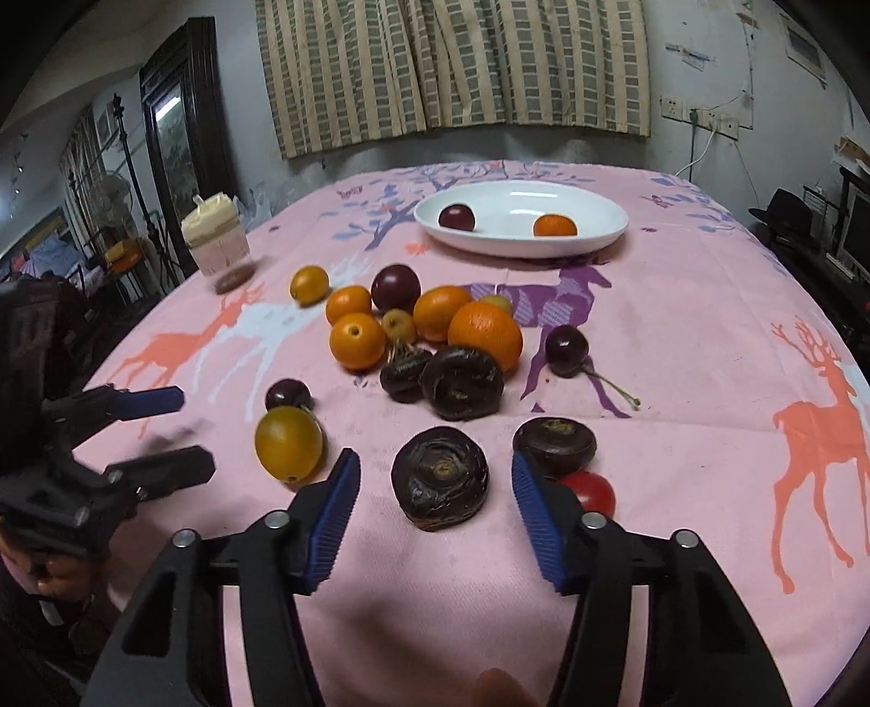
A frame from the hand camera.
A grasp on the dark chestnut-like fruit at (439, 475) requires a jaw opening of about 41 millimeters.
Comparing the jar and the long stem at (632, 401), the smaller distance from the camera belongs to the long stem.
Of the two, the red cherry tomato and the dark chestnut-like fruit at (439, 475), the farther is the dark chestnut-like fruit.
